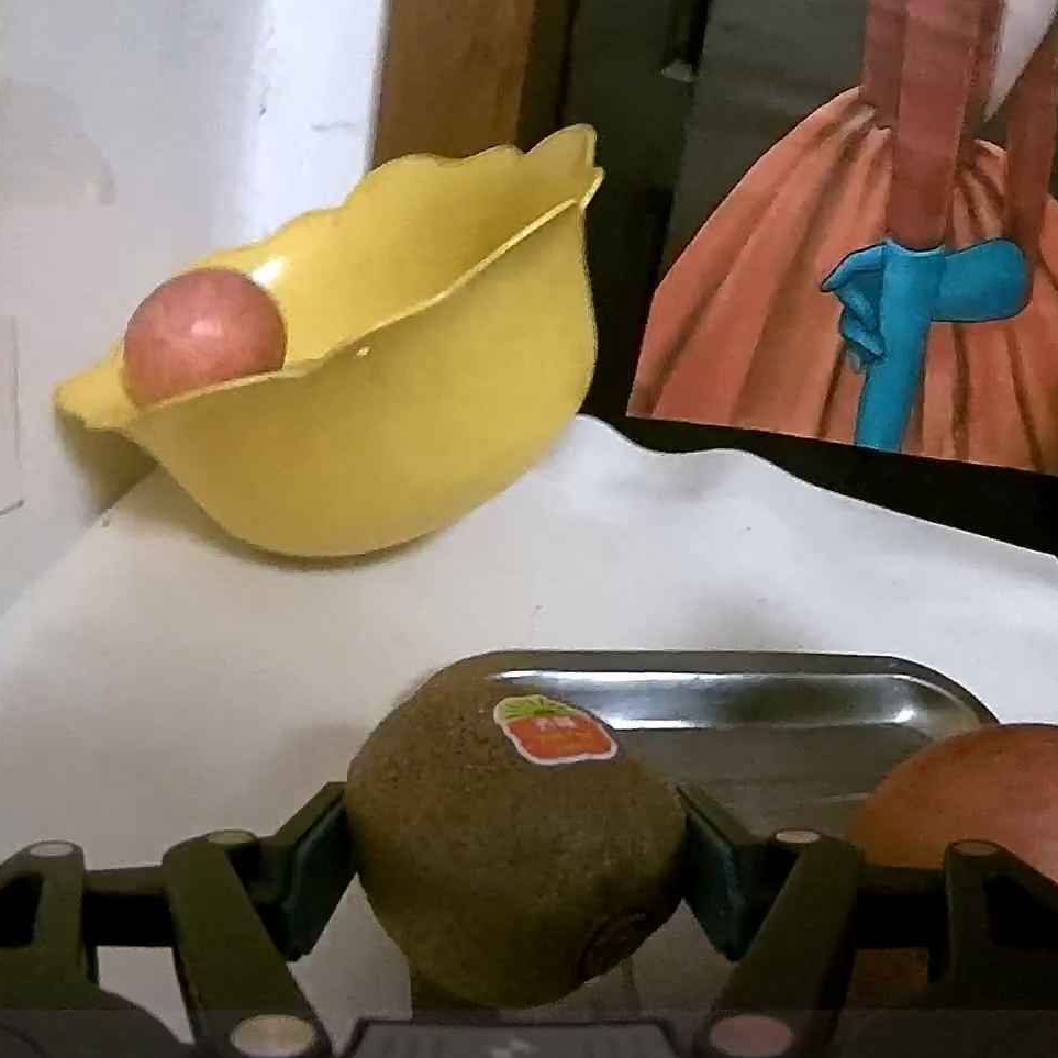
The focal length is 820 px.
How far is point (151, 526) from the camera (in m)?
0.312
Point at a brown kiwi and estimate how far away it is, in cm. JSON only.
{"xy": [514, 875], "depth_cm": 11.3}
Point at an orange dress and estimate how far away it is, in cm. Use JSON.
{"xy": [746, 344], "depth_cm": 69.7}
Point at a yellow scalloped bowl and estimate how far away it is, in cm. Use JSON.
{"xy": [441, 329], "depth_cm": 21.3}
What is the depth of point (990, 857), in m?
0.090
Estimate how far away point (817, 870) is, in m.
0.097
